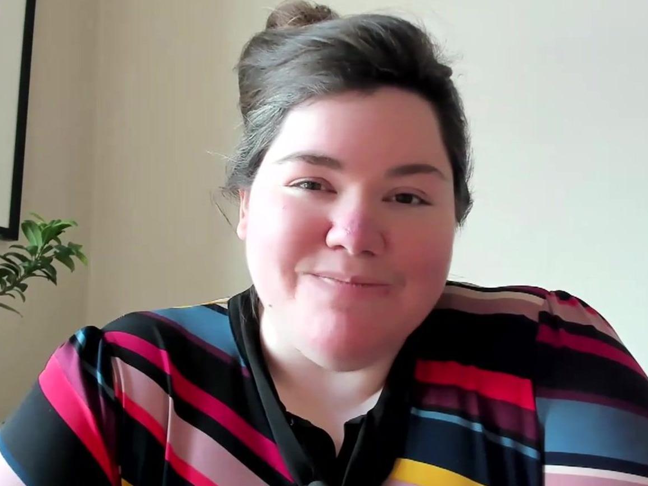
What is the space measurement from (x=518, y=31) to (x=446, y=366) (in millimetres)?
878

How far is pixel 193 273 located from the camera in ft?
5.15

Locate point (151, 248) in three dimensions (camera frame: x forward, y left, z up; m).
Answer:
(1.61, 0.38, -0.01)

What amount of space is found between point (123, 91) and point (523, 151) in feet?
3.01

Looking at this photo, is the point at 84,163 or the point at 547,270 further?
the point at 84,163

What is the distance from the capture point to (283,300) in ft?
2.17

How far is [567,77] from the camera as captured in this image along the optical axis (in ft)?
4.34

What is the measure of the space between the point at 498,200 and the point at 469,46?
32 centimetres

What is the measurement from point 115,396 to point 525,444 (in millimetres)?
384

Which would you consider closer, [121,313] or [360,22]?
[360,22]

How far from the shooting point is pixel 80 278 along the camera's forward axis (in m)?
1.63

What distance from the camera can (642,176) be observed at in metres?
1.24

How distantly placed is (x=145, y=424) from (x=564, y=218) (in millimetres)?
885

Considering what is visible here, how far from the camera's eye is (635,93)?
1267 millimetres

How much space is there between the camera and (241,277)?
1531 millimetres

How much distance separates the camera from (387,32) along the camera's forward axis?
2.34 feet

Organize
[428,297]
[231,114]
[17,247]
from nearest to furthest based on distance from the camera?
[428,297], [17,247], [231,114]

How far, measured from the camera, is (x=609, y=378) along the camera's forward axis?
663 millimetres

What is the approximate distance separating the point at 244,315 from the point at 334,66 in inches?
11.1

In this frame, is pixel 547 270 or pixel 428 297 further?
pixel 547 270

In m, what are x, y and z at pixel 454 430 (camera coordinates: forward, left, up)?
(0.67, -0.12, -0.18)

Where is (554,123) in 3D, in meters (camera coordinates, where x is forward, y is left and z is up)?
(1.32, -0.43, 0.22)

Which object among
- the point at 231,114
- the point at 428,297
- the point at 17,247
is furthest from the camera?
the point at 231,114
